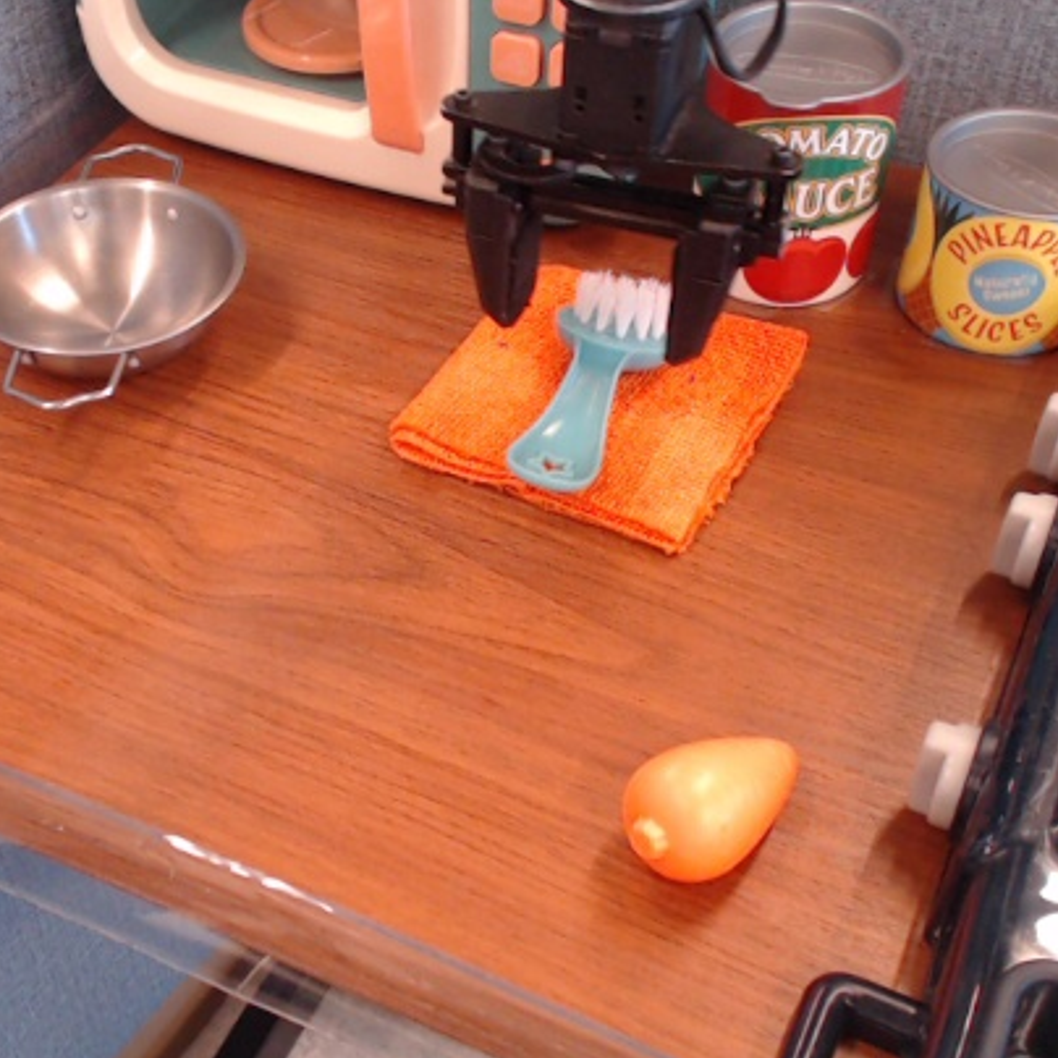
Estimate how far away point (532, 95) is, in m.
0.457
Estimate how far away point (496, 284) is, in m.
0.474
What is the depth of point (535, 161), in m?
0.466
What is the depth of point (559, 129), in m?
0.442
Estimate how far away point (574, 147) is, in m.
0.437
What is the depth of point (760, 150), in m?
0.433
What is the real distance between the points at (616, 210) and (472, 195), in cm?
4.1
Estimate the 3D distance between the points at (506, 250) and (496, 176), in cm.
2.2
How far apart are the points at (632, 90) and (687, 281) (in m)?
0.056
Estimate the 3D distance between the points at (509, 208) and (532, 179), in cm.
1.2
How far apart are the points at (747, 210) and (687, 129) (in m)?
0.029
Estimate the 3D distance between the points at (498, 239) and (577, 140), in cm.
4.0
